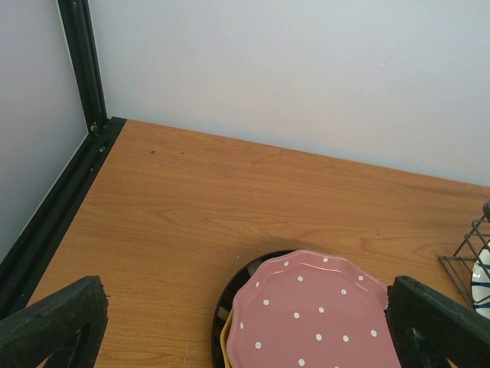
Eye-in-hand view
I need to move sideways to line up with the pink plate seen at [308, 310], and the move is 2.7 inches to the right.
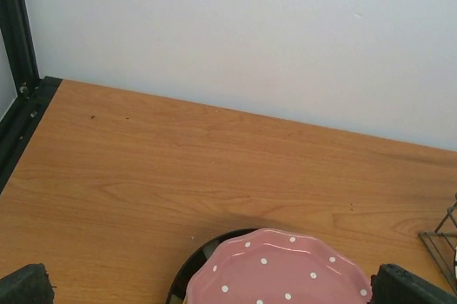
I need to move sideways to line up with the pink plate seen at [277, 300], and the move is 2.5 inches to the right.
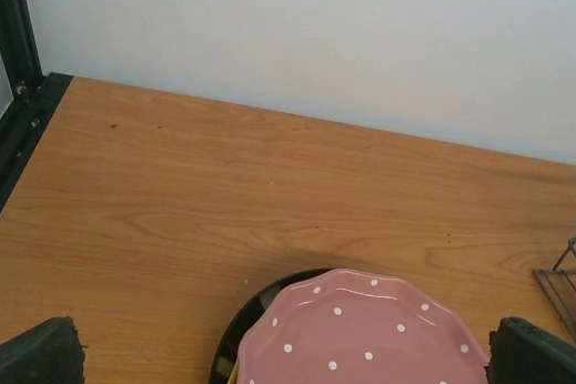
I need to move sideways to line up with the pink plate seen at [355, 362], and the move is 2.1 inches to the right.
